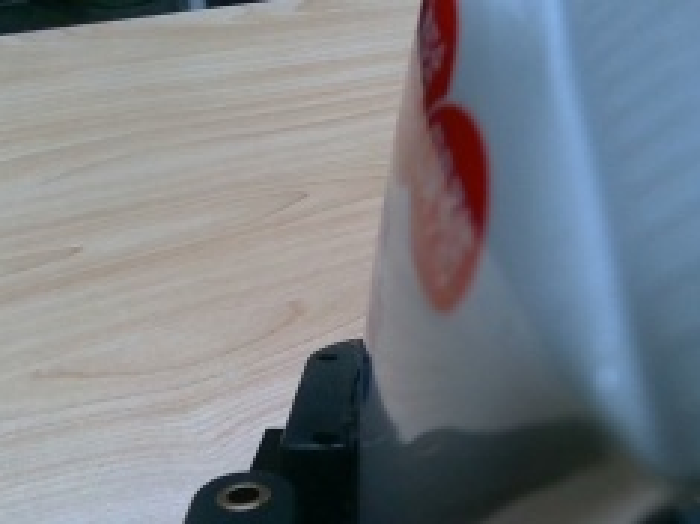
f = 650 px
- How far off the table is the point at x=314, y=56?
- 0.0 in.
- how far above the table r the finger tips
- 4.0 in.
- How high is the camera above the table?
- 7.8 in.
